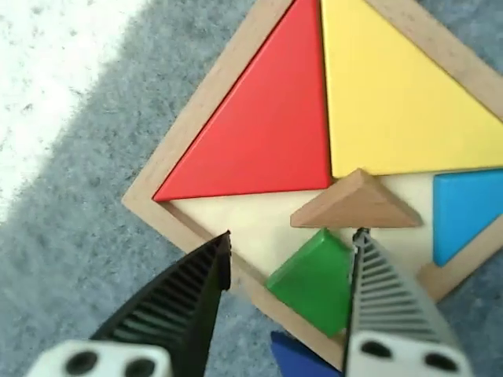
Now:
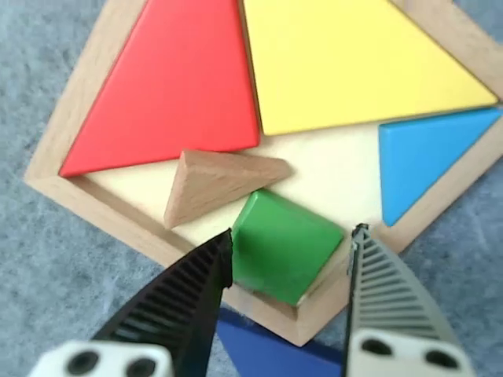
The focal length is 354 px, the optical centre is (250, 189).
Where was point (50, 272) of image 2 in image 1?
[130, 289]
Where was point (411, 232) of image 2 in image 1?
[464, 271]
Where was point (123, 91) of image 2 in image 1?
[219, 136]
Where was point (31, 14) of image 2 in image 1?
[149, 73]
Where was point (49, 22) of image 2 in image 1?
[162, 80]
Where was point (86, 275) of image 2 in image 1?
hidden
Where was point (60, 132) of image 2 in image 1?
[161, 166]
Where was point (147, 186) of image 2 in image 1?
[224, 216]
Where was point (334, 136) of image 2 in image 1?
[393, 180]
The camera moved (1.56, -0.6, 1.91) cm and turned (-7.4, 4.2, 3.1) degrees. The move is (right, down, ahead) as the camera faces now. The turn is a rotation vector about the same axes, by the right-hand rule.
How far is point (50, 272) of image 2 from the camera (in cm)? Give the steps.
Same point in image 1: (130, 289)
Lens distortion: small
Corrected for the turn = (130, 289) rotated by (7.4, -4.2, -3.1) degrees = (109, 250)
Shift in x = 109 - 50 = 59 px
Pixels from centre = 109 - 250 = -141 px
Depth = (focal length * move right - pixels from centre * move ahead) / shift = (354 * 1.56 - (-141) * 1.91) / 59 = (552.24 - (-269.31)) / 59 = 821.55 / 59 = 13.9 cm
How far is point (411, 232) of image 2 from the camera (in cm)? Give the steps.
Same point in image 1: (464, 271)
Lens distortion: small
Corrected for the turn = (464, 271) rotated by (7.4, -4.2, -3.1) degrees = (429, 211)
Shift in y = 211 - 232 = -21 px
Pixels from centre = 211 - 189 = 22 px
Depth = (focal length * move down - pixels from centre * move ahead) / shift = (354 * (-0.6) - 22 * 1.91) / (-21) = (-212.4 - 42.02) / (-21) = -254.42 / (-21) = 12.1 cm
